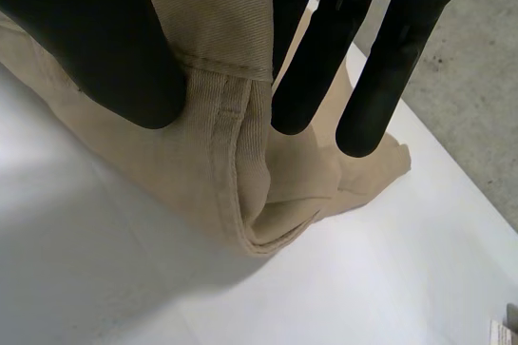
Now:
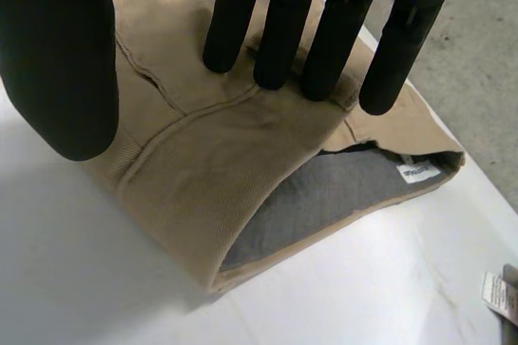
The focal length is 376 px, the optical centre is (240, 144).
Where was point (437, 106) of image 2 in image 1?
[433, 128]
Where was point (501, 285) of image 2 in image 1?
[506, 335]
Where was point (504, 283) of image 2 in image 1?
[509, 332]
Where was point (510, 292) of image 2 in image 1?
[516, 341]
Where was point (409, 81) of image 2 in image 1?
[404, 102]
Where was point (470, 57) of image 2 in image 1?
[463, 79]
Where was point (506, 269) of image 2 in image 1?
[509, 311]
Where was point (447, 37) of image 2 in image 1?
[440, 59]
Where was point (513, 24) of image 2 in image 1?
[505, 47]
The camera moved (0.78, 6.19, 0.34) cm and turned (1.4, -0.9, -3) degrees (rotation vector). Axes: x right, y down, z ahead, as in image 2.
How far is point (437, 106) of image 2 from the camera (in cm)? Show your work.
In image 1: (433, 128)
Lens distortion: small
Without the rotation = (433, 128) rotated by (-1.4, 0.9, 3) degrees = (441, 147)
Shift in y = 147 − 106 = 41 px
Pixels from centre = 147 − 144 = 3 px
Depth = (focal length × move down − pixels from centre × move ahead) / shift = (376 × 6.19 − 3 × 0.34) / 41 = (2327.44 − 1.02) / 41 = 2326.42 / 41 = 56.7 cm
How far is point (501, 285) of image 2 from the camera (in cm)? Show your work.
In image 1: (506, 335)
Lens distortion: small
Without the rotation = (506, 335) rotated by (-1.4, 0.9, 3) degrees = (508, 363)
Shift in y = 363 − 285 = 78 px
Pixels from centre = 363 − 144 = 219 px
Depth = (focal length × move down − pixels from centre × move ahead) / shift = (376 × 6.19 − 219 × 0.34) / 78 = (2327.44 − 74.46) / 78 = 2252.98 / 78 = 28.9 cm
